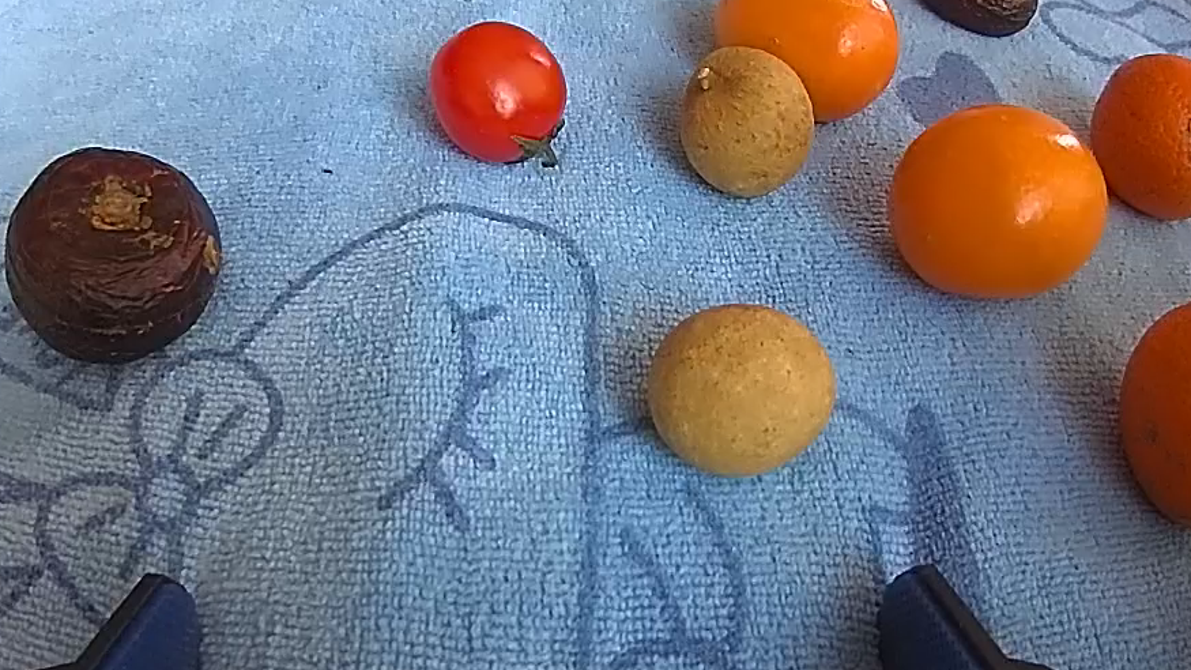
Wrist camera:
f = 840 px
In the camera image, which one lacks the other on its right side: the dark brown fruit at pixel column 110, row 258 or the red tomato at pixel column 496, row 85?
The red tomato

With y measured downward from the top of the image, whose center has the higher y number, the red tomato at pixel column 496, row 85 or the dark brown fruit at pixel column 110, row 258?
The dark brown fruit

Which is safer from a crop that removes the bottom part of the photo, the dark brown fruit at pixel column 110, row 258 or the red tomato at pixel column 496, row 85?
The red tomato

